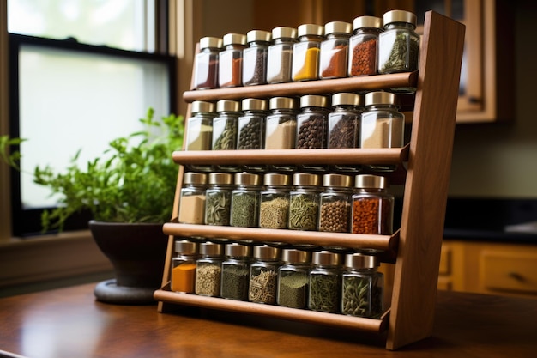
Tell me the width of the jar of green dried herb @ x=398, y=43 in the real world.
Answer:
0.05 meters
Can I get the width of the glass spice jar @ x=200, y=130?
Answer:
0.04 meters
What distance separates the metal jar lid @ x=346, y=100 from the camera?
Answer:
1.45 meters
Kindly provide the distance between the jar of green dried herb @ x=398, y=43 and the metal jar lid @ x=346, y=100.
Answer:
0.10 meters
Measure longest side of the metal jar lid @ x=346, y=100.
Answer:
0.04 meters
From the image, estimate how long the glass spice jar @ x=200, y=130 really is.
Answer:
0.11 meters
